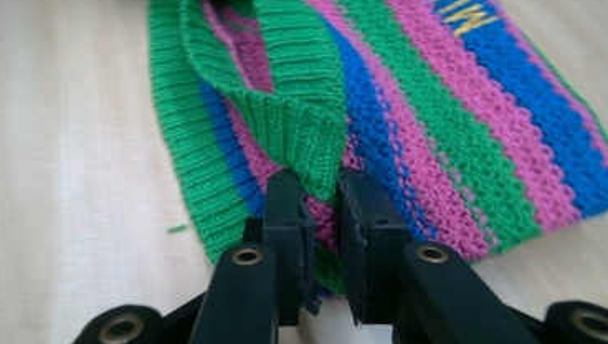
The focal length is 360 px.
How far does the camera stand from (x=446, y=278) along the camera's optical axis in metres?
0.061

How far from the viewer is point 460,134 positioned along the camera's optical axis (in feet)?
0.332

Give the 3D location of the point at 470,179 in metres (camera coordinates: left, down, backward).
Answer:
(-0.044, 0.002, -0.096)

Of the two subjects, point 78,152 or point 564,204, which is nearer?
point 564,204

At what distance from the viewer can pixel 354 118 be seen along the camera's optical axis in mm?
100

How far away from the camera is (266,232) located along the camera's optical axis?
2.84 inches

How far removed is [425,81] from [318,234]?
0.199ft

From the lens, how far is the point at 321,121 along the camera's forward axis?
0.092 meters

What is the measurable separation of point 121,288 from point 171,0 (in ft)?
0.379

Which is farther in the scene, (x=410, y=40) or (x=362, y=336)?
(x=410, y=40)

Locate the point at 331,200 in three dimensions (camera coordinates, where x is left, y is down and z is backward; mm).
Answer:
(-7, 7, -92)

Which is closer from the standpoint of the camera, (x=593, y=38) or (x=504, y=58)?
(x=504, y=58)

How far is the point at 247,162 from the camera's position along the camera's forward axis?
10.2cm

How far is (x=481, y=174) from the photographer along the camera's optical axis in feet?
0.317

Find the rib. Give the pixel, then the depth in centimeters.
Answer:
(303, 124), 9.3 centimeters

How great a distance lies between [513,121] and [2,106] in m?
0.167

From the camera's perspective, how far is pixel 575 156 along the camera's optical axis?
0.330 ft

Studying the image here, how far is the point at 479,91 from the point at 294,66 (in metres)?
0.058
